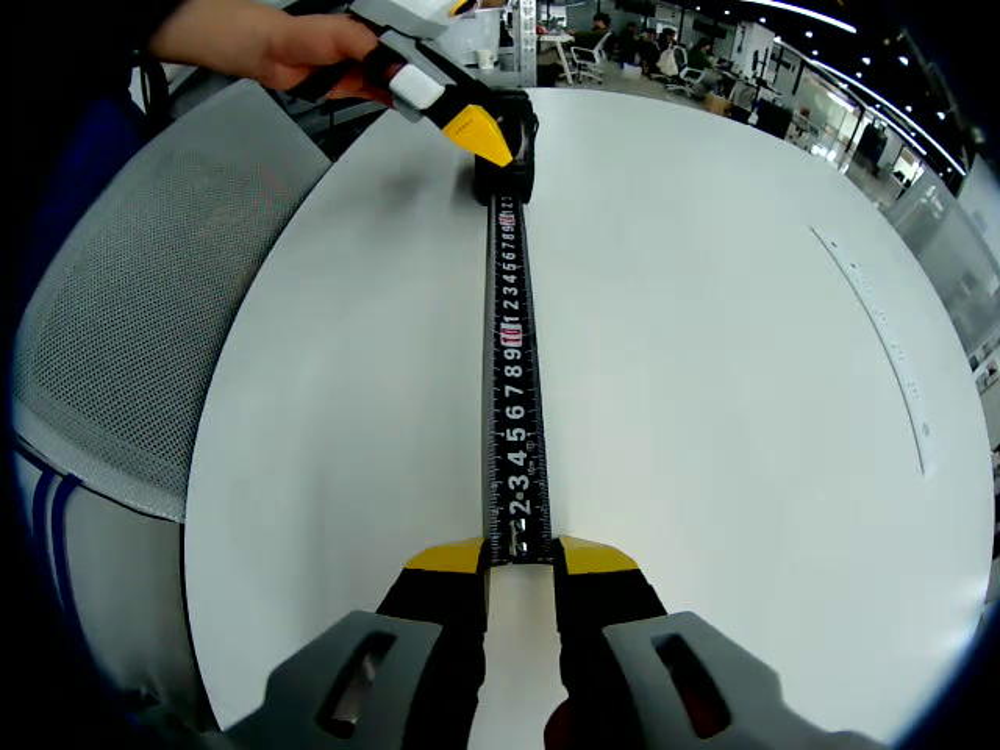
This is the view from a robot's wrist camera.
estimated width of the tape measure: 2.3 cm.
